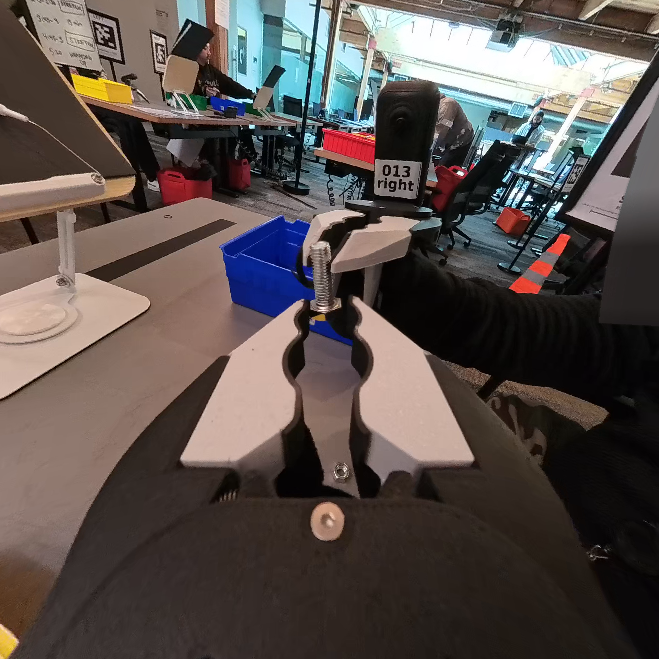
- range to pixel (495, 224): 467.7 cm
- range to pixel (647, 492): 20.8 cm
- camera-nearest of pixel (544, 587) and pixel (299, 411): Pixel (544, 587)
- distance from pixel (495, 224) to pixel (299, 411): 568.5 cm
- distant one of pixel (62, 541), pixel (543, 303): Pixel (543, 303)
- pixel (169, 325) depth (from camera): 40.9 cm
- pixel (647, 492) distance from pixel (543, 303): 18.0 cm
